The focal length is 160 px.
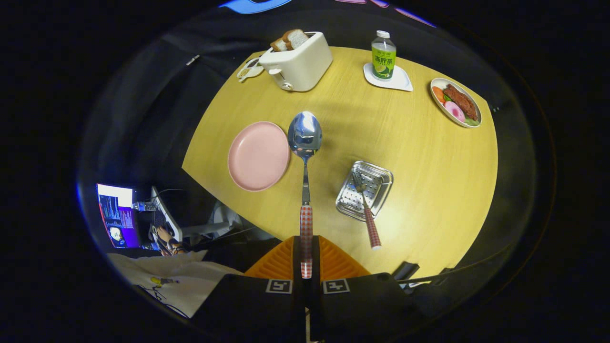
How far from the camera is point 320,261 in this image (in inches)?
3.70

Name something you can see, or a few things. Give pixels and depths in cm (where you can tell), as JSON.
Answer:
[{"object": "green bottle", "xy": [383, 57]}, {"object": "pink plate", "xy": [257, 155], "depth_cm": 40.6}, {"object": "white coaster", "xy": [398, 81], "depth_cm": 30.5}, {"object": "spoon", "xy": [305, 136], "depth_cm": 17.7}, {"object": "metal cutlery holder", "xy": [368, 192], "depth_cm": 30.9}, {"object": "toaster", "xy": [297, 62], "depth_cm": 26.5}]

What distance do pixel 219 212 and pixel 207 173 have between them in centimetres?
106.8

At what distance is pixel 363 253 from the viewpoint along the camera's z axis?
0.981ft

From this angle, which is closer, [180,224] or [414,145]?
[414,145]

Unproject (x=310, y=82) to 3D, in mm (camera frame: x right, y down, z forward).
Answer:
(4, -301, 353)

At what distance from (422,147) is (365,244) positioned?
28.7 centimetres

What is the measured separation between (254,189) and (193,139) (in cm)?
48.0

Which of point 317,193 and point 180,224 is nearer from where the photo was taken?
point 317,193

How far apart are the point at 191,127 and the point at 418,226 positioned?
1.341 metres

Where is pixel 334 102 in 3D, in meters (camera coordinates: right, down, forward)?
(0.069, -0.233, 0.371)

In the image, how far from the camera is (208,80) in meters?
0.714

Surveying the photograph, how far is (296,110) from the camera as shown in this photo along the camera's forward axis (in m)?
0.401

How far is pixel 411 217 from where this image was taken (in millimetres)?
280

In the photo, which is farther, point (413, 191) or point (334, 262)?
point (413, 191)

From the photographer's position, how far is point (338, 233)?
324 millimetres

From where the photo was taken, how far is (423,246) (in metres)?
0.255

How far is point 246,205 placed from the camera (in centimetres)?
41.0
